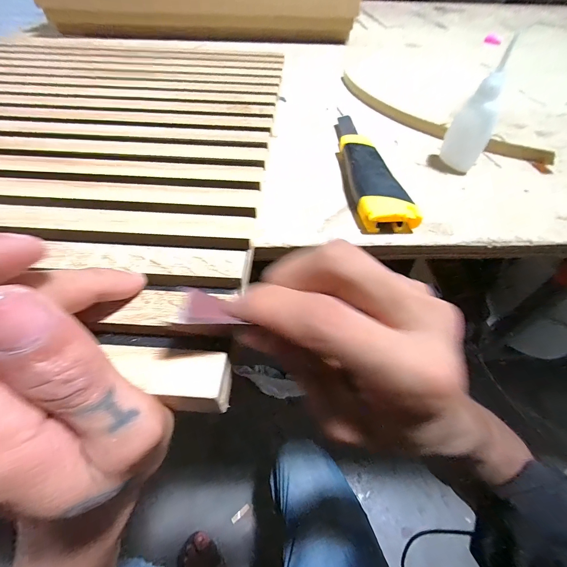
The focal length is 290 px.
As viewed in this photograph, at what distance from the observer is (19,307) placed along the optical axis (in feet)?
0.252

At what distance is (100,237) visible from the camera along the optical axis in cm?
17.2

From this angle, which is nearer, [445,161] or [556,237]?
[556,237]

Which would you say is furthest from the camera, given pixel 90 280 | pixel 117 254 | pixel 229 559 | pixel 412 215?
pixel 229 559

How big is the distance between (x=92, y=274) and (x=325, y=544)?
0.585m

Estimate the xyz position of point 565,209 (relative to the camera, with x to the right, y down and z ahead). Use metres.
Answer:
(0.224, -0.059, 0.229)

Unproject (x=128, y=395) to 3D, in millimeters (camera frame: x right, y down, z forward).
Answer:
(-54, 39, 101)

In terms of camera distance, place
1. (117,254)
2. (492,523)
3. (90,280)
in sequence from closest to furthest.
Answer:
(90,280) < (117,254) < (492,523)

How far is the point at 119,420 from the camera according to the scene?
0.312 feet

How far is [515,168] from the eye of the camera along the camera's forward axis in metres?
0.269

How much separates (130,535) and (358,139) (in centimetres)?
98.5

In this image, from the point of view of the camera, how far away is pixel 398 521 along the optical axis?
0.741m

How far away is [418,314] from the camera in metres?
0.106

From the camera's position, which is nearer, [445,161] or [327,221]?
[327,221]

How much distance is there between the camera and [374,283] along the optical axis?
0.348 feet

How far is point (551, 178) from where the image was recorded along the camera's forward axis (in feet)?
0.863

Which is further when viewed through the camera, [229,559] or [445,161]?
[229,559]

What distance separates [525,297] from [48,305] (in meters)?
0.299

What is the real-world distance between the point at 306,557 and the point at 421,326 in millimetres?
553

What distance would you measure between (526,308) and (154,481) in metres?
0.922

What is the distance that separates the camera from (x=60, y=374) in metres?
0.083

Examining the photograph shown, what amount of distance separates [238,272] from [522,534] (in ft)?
0.991

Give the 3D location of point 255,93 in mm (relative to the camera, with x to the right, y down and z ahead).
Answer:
(-33, -219, 331)
